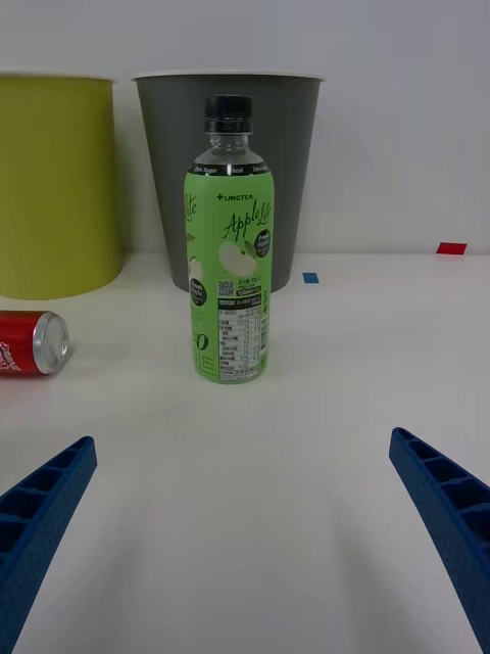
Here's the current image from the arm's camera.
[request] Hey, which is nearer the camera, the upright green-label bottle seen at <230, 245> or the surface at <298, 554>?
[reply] the surface at <298, 554>
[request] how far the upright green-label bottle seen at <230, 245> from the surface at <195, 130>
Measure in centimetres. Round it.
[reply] 17 centimetres
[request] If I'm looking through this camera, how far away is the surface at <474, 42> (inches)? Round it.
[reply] 20 inches
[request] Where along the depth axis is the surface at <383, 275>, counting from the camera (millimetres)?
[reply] 557 millimetres
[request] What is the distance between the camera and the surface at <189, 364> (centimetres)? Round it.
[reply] 36 centimetres
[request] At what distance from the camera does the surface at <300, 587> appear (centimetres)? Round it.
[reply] 19 centimetres
